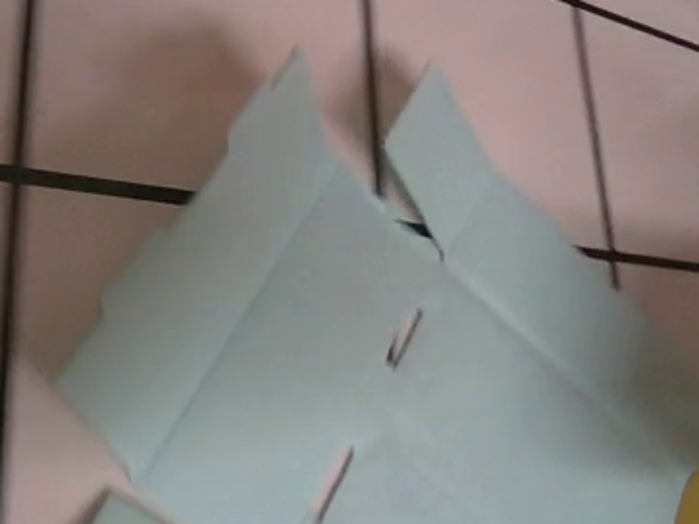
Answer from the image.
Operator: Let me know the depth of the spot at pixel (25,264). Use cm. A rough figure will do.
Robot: Looking through the camera, the spot at pixel (25,264) is about 16 centimetres away.
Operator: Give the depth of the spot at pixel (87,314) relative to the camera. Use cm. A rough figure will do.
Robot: The z-distance from the camera to the spot at pixel (87,314) is 17 centimetres.
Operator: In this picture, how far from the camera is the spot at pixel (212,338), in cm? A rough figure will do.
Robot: Looking through the camera, the spot at pixel (212,338) is about 18 centimetres away.
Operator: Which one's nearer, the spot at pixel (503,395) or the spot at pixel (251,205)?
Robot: From the camera's viewpoint, the closer of the spot at pixel (503,395) and the spot at pixel (251,205) is the spot at pixel (251,205).
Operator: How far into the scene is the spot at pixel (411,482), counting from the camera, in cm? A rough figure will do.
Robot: The depth of the spot at pixel (411,482) is 21 centimetres.
